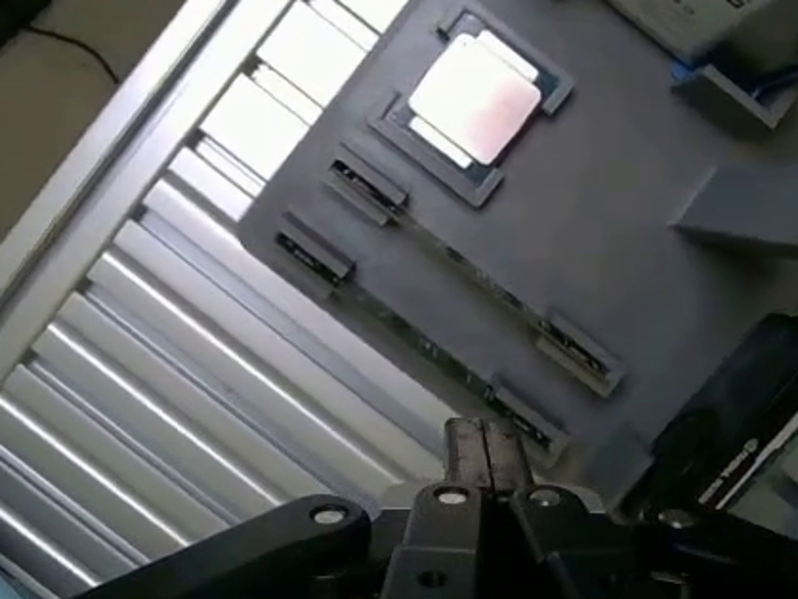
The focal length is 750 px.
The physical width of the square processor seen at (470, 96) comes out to 43 mm.
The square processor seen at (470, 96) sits 296 mm from the camera.
